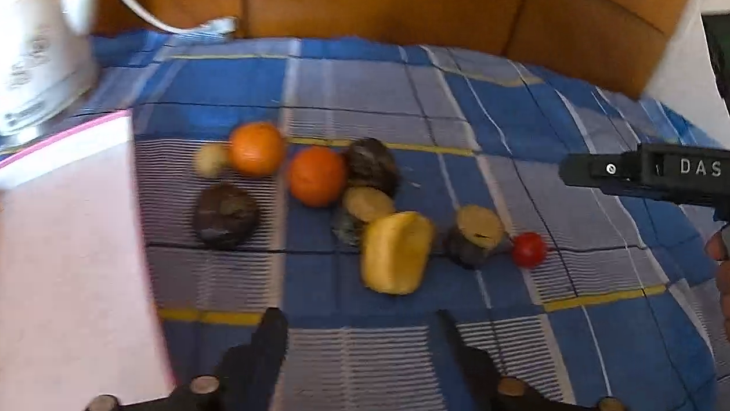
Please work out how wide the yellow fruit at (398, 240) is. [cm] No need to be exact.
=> Looks like 4 cm.
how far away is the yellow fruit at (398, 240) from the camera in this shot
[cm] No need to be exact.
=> The depth is 20 cm.
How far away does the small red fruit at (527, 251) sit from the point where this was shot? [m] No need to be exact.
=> It's 0.23 m away.
